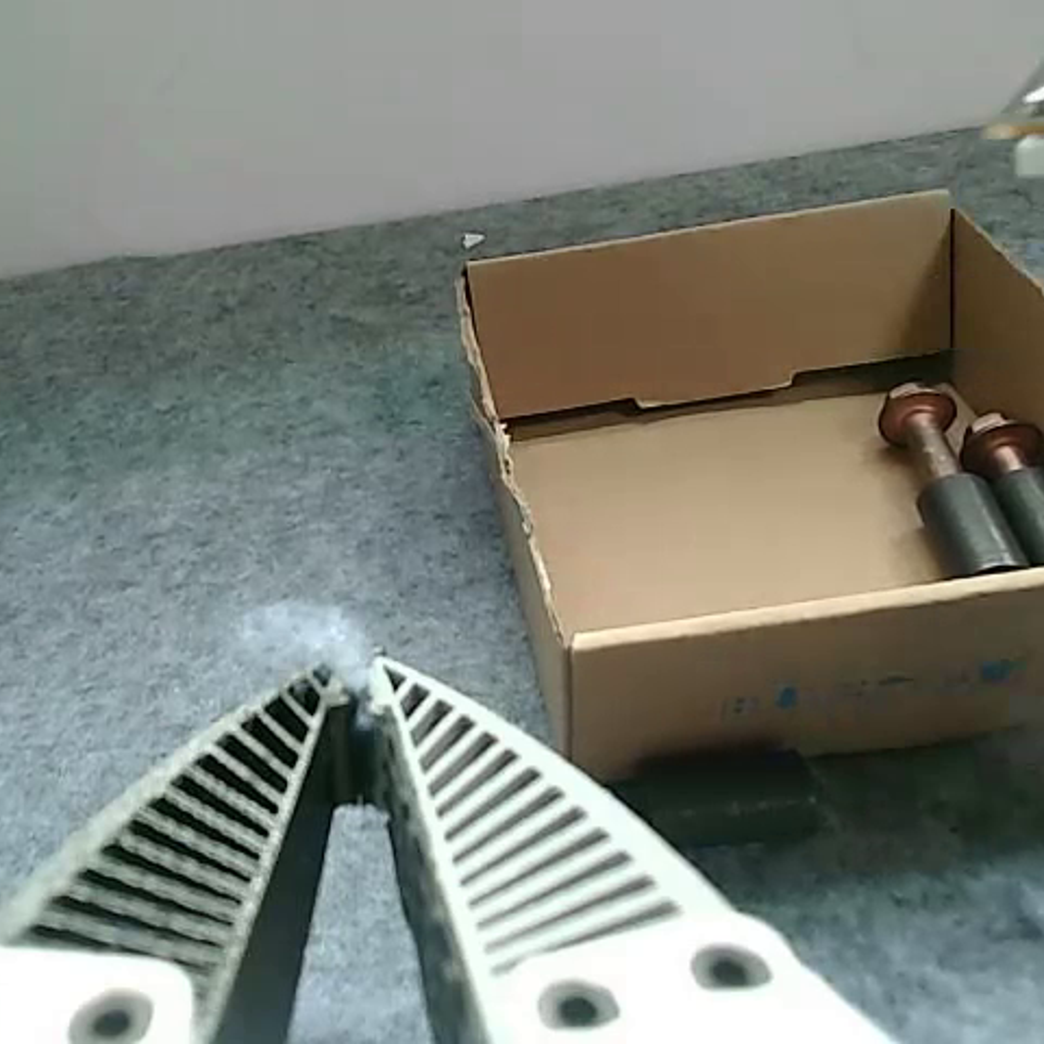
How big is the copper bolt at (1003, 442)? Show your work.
Actual span ≈ 1.8 cm
Opposite edges: (990, 479), (1011, 420)
Span in the image = √((1011 − 990)² + (479 − 420)²) = 63 px
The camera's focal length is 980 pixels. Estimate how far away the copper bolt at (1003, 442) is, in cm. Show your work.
Distance = focal length × actual span / span in the image = 980 × 1.8 / 63 = 28.0 cm
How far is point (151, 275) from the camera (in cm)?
43.3
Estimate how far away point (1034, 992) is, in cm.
18.3
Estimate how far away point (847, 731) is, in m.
0.215
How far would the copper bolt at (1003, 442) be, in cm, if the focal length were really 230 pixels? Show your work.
Distance = focal length × actual span / span in the image = 230 × 1.8 / 63 = 6.6 cm
